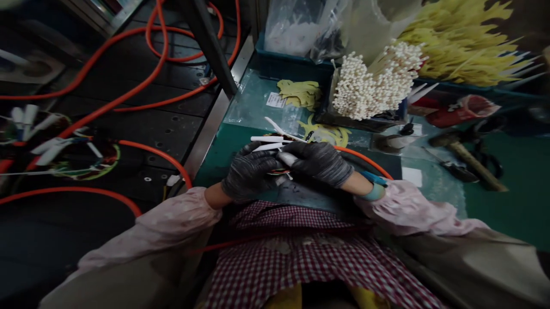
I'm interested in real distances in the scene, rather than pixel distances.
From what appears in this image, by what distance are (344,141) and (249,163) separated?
0.27 m

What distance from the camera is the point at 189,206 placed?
0.23 metres

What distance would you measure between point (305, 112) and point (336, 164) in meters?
0.26

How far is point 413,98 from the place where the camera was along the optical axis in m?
0.36

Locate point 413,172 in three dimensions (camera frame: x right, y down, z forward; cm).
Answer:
(37.0, 6.0, 35.6)

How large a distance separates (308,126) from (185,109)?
0.35 m

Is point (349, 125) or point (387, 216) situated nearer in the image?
point (387, 216)

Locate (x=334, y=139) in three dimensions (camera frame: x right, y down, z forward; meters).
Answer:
(0.166, -0.056, 0.362)

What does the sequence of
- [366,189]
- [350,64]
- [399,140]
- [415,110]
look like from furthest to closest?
[415,110], [399,140], [350,64], [366,189]

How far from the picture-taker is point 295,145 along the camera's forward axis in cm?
21.9

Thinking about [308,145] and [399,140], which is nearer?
[308,145]

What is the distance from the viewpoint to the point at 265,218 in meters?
0.38

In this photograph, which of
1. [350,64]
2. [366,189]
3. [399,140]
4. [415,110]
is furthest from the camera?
[415,110]

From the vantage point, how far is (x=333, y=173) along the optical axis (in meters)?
0.20

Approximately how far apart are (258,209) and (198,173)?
22.8 centimetres

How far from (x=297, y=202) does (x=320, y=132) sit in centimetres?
24.8

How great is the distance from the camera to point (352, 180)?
21.2 cm

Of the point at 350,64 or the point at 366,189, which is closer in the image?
the point at 366,189

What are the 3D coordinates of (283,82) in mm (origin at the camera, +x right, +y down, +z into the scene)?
(32, -284, 395)

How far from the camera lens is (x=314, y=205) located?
1.050ft

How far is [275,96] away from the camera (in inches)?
15.43

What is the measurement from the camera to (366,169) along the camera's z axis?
1.136 ft

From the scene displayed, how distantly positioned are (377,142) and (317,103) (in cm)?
22.0
